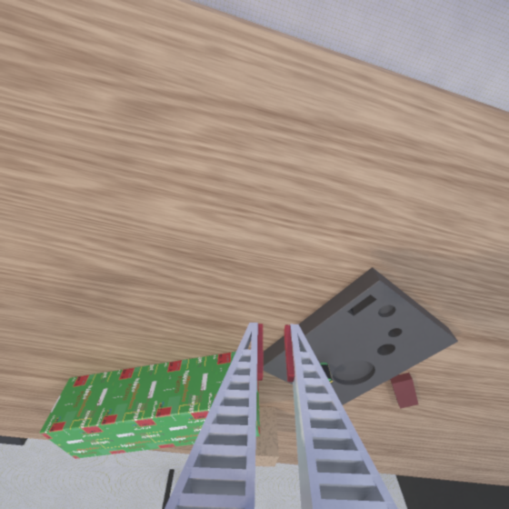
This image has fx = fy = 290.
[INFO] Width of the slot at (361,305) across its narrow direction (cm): 0.9
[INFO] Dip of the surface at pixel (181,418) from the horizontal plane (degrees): 1
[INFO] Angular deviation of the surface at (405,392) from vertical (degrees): 90
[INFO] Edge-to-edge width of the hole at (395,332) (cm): 1.3
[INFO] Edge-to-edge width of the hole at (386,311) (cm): 1.6
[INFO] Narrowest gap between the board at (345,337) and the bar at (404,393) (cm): 2.6
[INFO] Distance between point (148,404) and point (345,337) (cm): 20.7
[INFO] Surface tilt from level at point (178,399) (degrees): 90
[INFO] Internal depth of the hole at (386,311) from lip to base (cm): 0.5
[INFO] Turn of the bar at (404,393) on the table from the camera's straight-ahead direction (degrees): 23
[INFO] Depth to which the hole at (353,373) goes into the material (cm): 0.6
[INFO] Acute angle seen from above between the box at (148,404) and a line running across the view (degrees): 13
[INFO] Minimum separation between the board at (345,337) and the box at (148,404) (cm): 1.2
